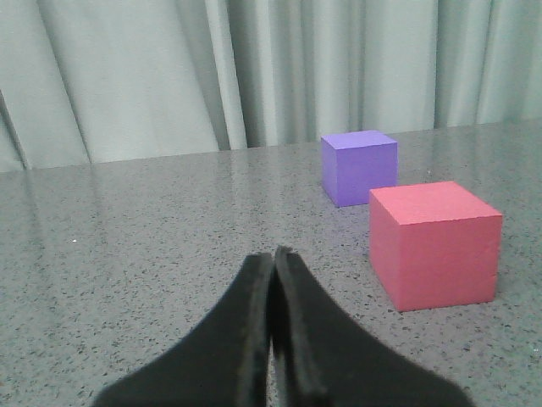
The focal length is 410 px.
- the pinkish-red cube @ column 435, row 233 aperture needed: 82 millimetres
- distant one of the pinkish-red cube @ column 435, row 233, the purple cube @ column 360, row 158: the purple cube
